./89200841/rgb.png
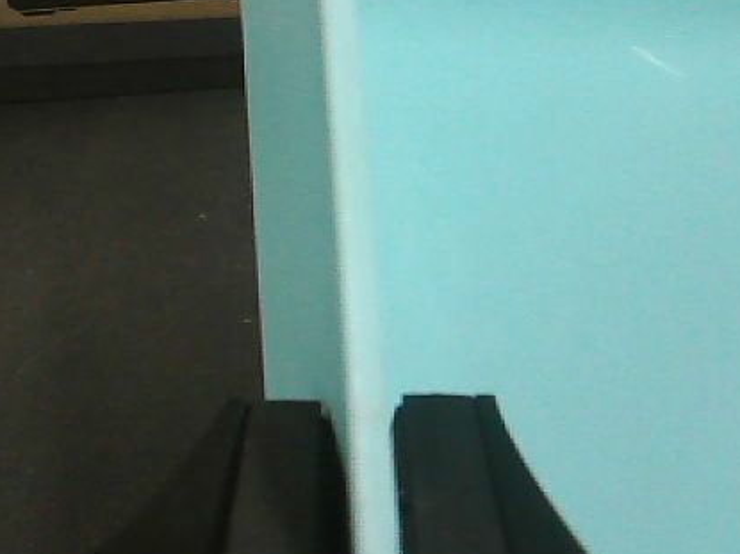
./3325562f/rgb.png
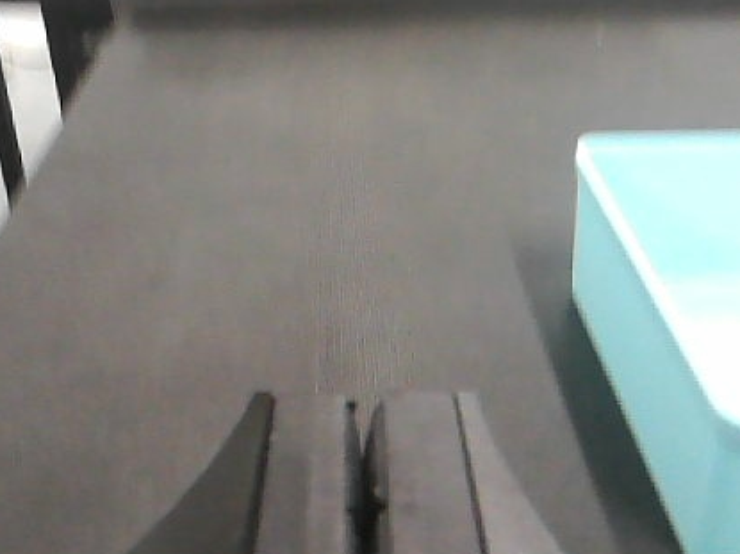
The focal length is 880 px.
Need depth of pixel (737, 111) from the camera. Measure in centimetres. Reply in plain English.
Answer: The camera is 81.2 cm from pixel (737, 111).
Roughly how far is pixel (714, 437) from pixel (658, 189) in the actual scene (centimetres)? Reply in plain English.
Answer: Around 21.1 cm.
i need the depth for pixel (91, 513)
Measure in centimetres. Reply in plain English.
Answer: I'd say 43.4 cm.
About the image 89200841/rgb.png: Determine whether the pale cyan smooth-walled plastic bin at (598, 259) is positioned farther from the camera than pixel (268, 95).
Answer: yes
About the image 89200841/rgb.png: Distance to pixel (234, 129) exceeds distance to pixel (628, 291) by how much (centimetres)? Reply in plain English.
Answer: Roughly 59.3 cm farther from the camera.
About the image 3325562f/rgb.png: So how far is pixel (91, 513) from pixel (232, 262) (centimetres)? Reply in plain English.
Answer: Estimated: 22.0 cm.
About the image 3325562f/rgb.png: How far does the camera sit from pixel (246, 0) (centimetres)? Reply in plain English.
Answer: The depth is 99.9 cm.
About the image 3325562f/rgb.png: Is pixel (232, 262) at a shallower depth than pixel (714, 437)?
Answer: no
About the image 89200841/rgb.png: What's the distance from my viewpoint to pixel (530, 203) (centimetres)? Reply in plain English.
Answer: About 22.1 cm.
